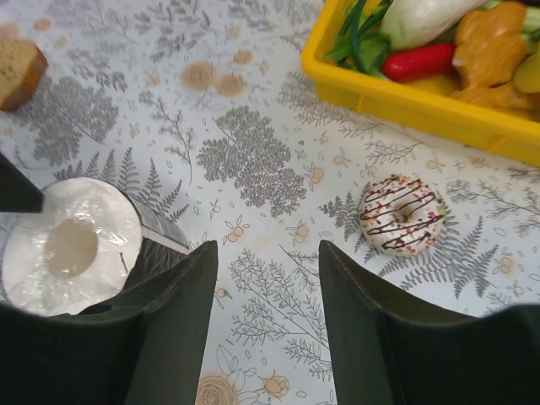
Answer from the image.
Question: Determine whether the gripper lies to the right or left of the bread slice in image coordinates.
Answer: right

Question: Please say whether the white donut appears left or right of the plain white paper towel roll in the photo.
Answer: right

Question: would the plain white paper towel roll travel farther from the camera or closer to it on its way to the bread slice?
Answer: farther

Question: Which direction in the image, down or up, should the plain white paper towel roll be moved toward the bread slice?
Answer: up

Question: Picture the gripper moving 3.9 centimetres forward the way it points: would its fingertips end up past the white donut?
Answer: no

Question: If the robot picked up the bread slice, which way would it have to carry it in the image to reach the white donut, down or up?
Answer: down

